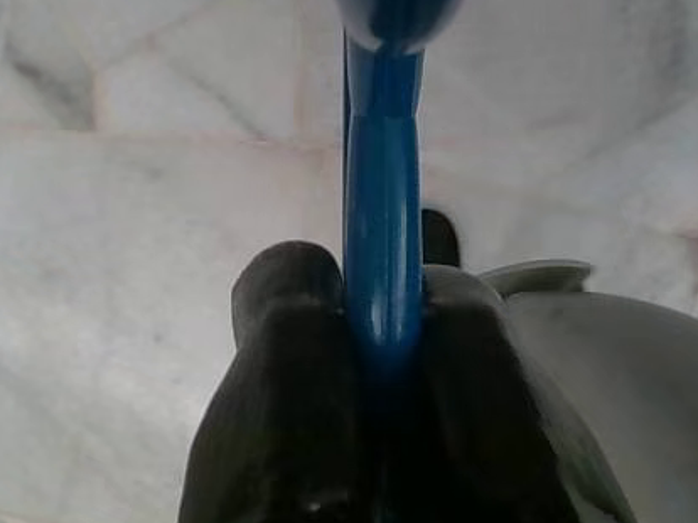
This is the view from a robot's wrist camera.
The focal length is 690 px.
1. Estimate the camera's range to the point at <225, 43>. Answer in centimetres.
65.0 cm.
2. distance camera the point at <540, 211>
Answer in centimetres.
66.1 cm.
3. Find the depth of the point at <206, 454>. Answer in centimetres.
6.6 cm.
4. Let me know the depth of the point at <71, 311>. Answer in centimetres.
67.8 cm.
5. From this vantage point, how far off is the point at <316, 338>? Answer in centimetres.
7.2 cm.
